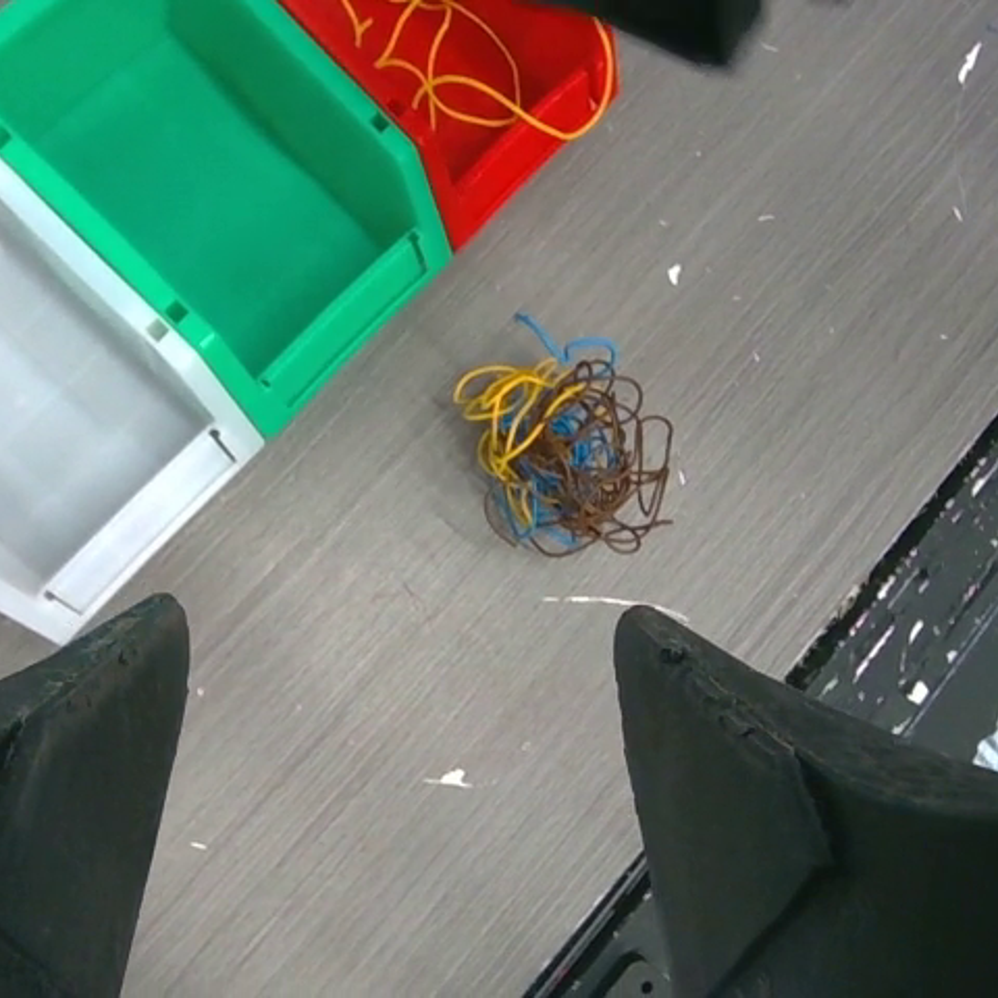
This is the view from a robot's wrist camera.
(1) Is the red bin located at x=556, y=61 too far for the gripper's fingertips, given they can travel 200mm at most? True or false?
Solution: true
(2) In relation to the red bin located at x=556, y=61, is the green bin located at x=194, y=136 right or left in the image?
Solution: left
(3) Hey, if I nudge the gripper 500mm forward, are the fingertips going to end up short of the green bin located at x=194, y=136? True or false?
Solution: false
